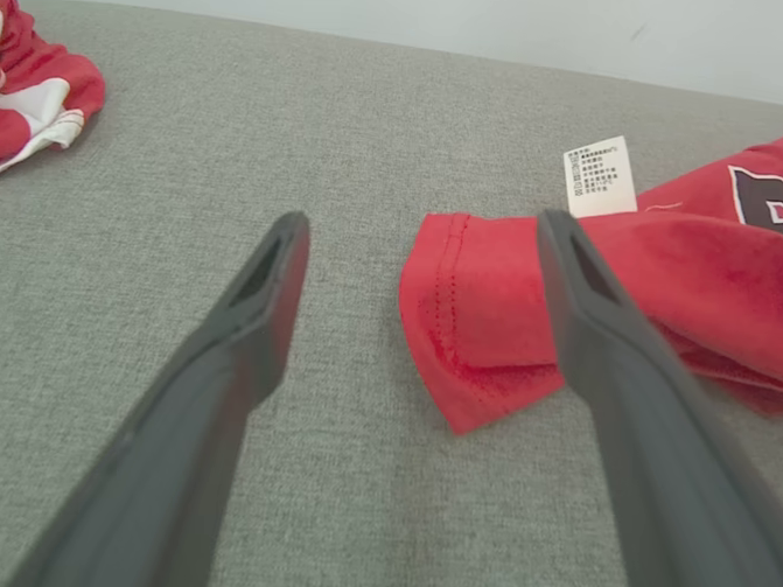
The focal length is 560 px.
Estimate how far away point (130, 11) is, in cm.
42.2
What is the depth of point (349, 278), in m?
0.228
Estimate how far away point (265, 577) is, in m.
0.150
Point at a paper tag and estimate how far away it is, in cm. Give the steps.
Position in the image: (599, 172)
Edge pixels: (567, 184), (630, 172)
Size in pixels = sqrt((630 - 567)^2 + (184 - 172)^2) = 64 px
Actual size: about 2.5 cm
Distance from the camera = focal length * actual size / size in pixels = 560 * 2.5 / 64 = 21.9 cm
